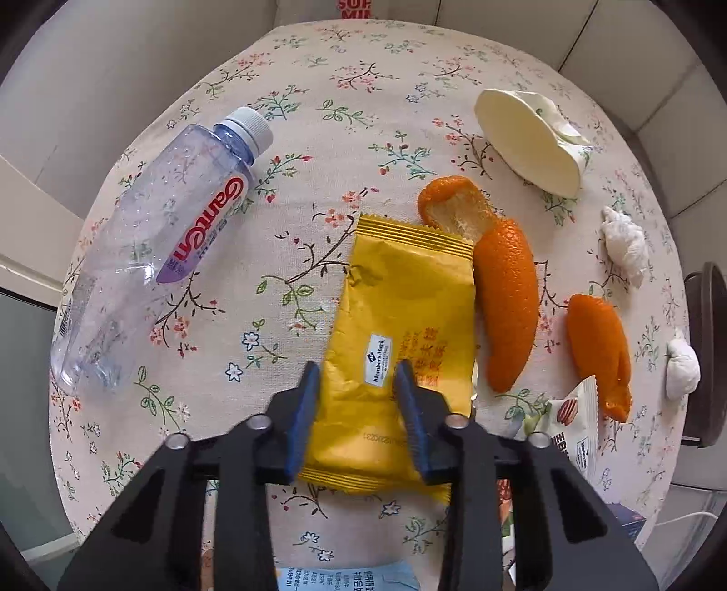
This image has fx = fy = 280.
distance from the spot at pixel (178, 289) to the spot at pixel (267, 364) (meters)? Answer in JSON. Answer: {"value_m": 0.069}
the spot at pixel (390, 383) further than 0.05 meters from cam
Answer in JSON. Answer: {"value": true}
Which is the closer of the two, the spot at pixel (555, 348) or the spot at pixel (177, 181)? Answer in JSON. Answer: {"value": "spot at pixel (177, 181)"}
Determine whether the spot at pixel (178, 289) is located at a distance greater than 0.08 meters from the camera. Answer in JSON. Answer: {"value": true}
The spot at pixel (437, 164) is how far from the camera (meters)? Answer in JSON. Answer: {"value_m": 0.155}
